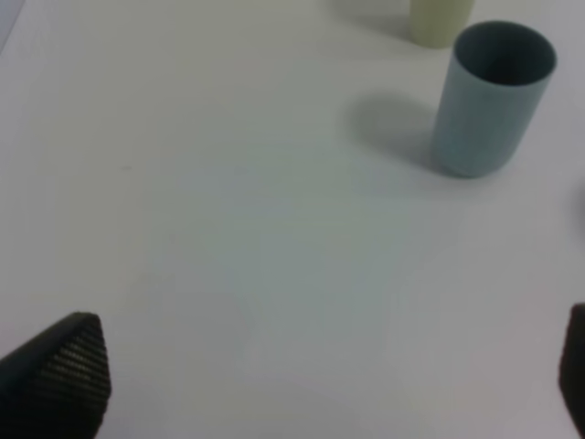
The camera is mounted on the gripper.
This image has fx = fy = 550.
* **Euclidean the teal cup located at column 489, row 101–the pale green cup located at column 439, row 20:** 6.6 inches
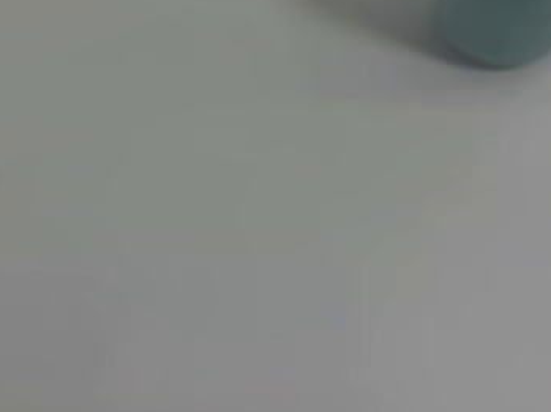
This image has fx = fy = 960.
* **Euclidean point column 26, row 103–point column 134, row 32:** 2.6 inches
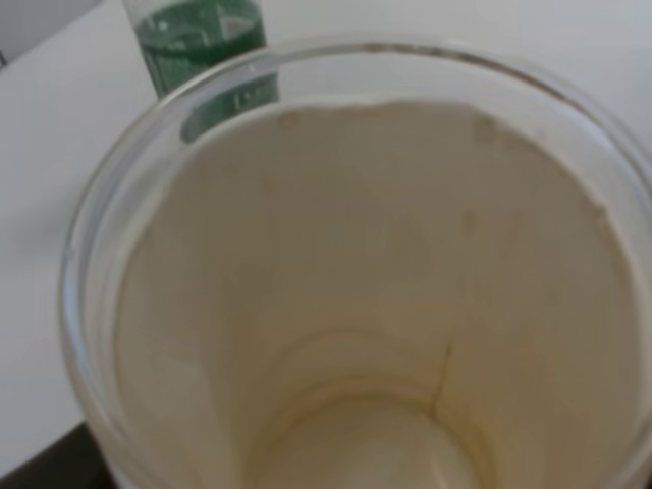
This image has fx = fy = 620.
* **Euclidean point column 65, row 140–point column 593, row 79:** 13.6 inches
